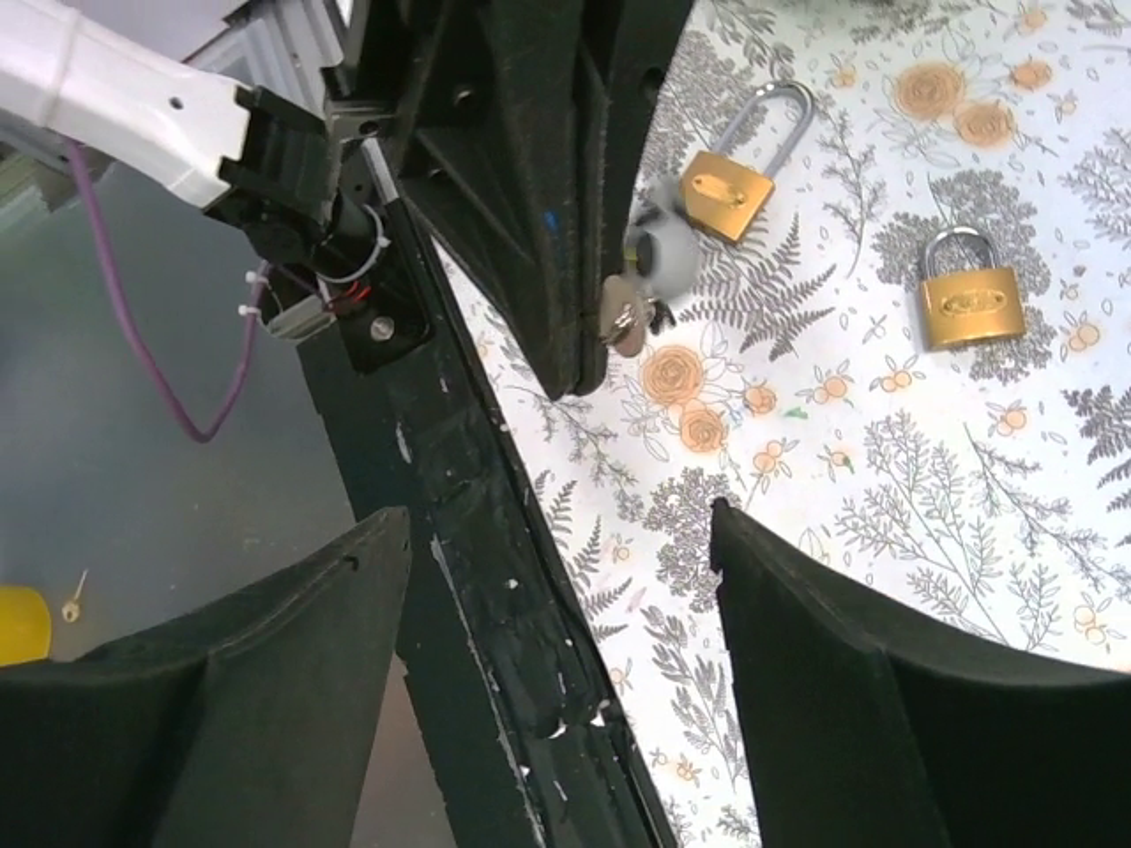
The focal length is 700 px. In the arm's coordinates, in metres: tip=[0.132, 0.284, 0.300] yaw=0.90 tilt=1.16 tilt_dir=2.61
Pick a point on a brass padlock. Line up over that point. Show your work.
Brass padlock: at (725, 193)
Going straight down, the gripper lands at: (719, 583)
Offset right in the image ~ 0.021 m
Offset up in the image ~ 0.242 m
Image right, in the arm's axes = (cos(yaw), sin(yaw)) = (cos(0.90), sin(0.90)) = (0.622, 0.783)
Image up, in the arm's axes = (-sin(yaw), cos(yaw)) = (-0.783, 0.622)
Move = offset right * image right + offset up * image up = 0.021 * (0.622, 0.783) + 0.242 * (-0.783, 0.622) = (-0.176, 0.167) m
Goal = tip + move = (0.132, 0.284) + (-0.176, 0.167) = (-0.044, 0.451) m
Length of the move = sqrt((-0.176)**2 + 0.167**2) = 0.243 m
Lined up before moving (within 0.02 m)? 0.243 >= 0.02, so no
